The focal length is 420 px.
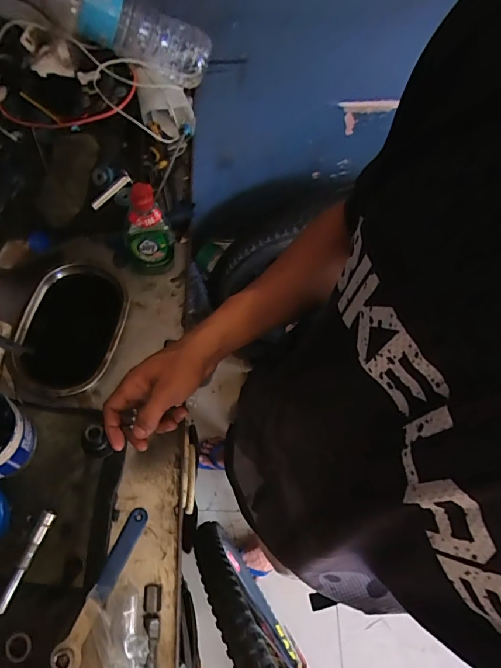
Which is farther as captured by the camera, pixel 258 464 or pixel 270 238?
pixel 270 238

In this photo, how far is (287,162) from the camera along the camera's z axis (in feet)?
3.78

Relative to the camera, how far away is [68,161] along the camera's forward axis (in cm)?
68.0

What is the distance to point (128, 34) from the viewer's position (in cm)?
76.4

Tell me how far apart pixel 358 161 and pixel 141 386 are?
93.4 centimetres

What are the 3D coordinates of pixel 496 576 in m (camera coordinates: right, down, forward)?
(0.114, 0.117, 0.211)

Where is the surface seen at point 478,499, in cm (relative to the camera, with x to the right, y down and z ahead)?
(10.3, 7.9, 20.8)

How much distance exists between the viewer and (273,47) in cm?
91.7

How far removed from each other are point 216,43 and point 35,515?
860mm

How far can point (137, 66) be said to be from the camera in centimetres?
79.4

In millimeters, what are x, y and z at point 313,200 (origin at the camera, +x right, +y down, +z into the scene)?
(157, -368, 1275)

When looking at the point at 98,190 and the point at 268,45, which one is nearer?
the point at 98,190

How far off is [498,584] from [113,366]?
20.01 inches

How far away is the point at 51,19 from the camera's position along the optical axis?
29.90 inches

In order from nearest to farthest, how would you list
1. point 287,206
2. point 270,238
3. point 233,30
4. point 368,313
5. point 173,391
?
point 368,313 < point 173,391 < point 233,30 < point 270,238 < point 287,206

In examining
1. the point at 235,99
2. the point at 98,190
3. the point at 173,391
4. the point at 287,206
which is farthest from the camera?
the point at 287,206

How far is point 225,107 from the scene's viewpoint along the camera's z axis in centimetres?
98.1

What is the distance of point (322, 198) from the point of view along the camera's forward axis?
1.27 metres

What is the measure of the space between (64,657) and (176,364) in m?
0.35

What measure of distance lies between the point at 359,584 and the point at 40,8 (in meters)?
1.02

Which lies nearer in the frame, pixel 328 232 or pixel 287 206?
pixel 328 232

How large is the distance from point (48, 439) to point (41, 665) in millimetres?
268

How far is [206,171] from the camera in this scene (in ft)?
3.65
